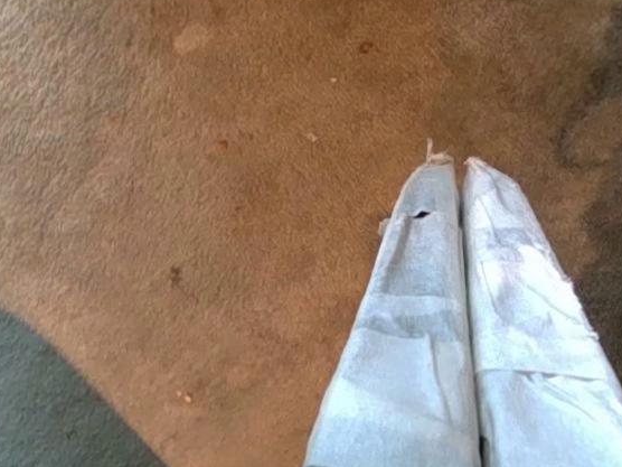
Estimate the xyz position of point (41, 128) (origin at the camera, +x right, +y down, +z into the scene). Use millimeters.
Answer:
(-194, -77, 549)

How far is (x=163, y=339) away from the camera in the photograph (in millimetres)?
565

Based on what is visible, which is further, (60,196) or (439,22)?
(60,196)

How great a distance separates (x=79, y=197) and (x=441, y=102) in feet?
0.90

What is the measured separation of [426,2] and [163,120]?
0.21 m

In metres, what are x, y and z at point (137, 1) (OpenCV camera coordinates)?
(-0.122, -0.164, 0.523)

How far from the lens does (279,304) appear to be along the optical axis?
1.797 ft

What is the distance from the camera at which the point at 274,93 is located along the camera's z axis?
0.52 meters

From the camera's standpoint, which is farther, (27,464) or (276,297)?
(27,464)

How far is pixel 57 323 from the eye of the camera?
574 mm

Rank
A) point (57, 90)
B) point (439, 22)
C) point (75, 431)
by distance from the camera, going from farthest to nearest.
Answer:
point (75, 431)
point (57, 90)
point (439, 22)

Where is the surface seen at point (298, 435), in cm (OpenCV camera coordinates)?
(-0.9, 15.6, 56.5)

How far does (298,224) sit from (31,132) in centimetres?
20.6

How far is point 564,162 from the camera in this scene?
50.3 cm

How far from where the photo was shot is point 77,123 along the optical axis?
544mm

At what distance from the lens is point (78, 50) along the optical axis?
53.5 centimetres

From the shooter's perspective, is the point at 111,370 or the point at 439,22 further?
the point at 111,370

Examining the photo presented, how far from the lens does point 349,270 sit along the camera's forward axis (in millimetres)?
536

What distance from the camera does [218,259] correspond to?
0.55 metres

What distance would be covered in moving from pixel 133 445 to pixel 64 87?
0.909 ft

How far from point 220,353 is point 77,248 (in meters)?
0.13

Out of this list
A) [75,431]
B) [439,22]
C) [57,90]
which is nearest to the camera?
[439,22]

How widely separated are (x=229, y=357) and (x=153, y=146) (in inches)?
6.61
